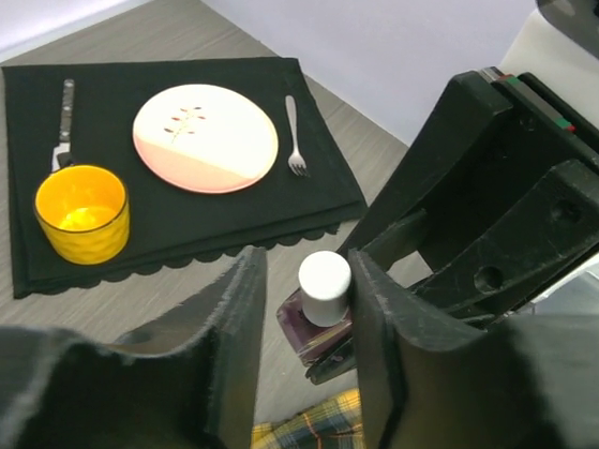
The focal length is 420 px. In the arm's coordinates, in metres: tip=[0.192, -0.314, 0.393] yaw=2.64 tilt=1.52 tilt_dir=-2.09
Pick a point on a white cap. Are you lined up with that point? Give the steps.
White cap: pixel (326, 270)
Spot straight below the gripper: (213, 424)
Offset right in the picture ~ 0.001 m
Offset up in the picture ~ -0.016 m (as if seen from straight overhead; perspective puts the point's pixel above the landing spot)
Picture right, in the arm's axes = (cos(yaw), sin(yaw)) = (cos(2.64), sin(2.64)) = (-0.877, 0.481)
Picture up, in the arm's axes = (-sin(yaw), cos(yaw)) = (-0.481, -0.877)
Move = offset right * picture right + offset up * picture up = 0.001 * (-0.877, 0.481) + (-0.016) * (-0.481, -0.877) = (0.007, 0.015) m
New position = tip + move = (0.192, -0.314) + (0.007, 0.015) = (0.199, -0.299) m
Length of the move = sqrt(0.007**2 + 0.015**2) = 0.017 m
Lined up (within 0.02 m)? 0.017 < 0.02, so yes
